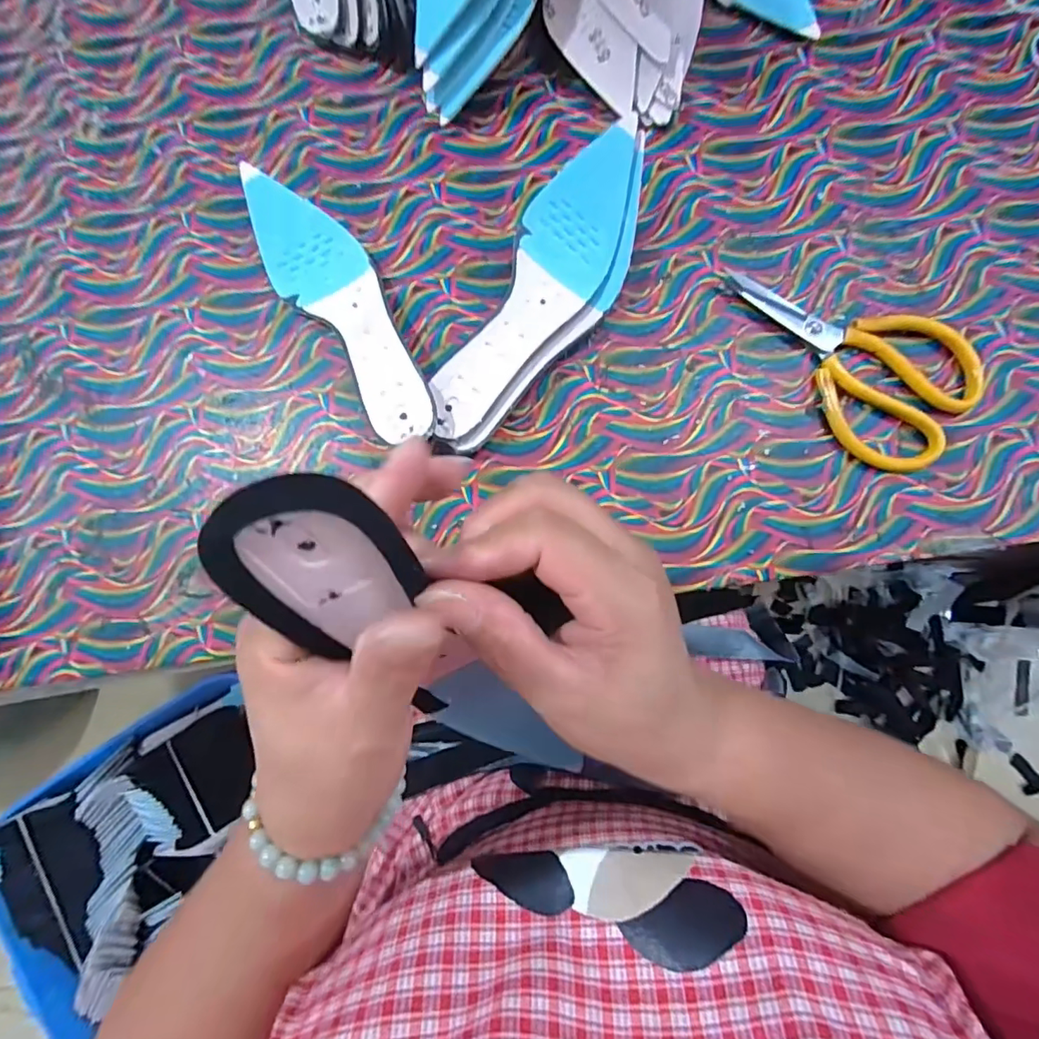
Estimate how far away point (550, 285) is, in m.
0.338
